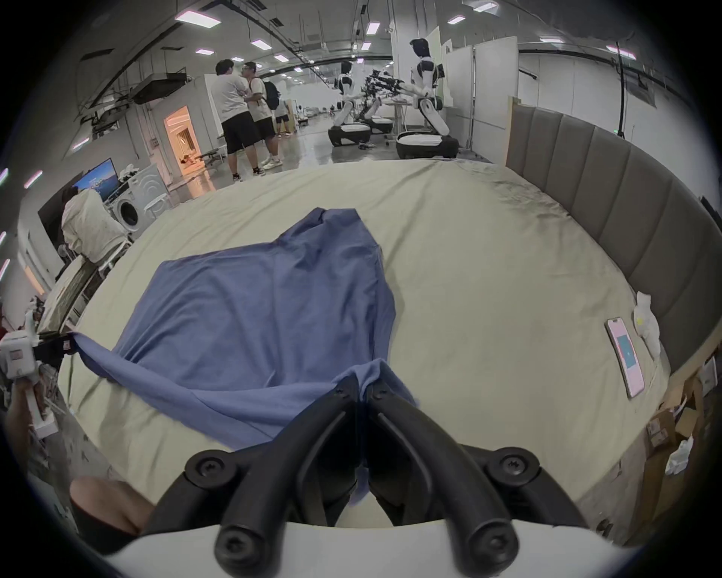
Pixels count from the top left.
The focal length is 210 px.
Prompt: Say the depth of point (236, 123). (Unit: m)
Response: 1.79 meters

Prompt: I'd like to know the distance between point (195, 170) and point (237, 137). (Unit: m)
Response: 5.13 meters

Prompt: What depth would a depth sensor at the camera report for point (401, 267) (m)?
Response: 0.36 meters

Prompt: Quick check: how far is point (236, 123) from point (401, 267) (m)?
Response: 2.91 meters

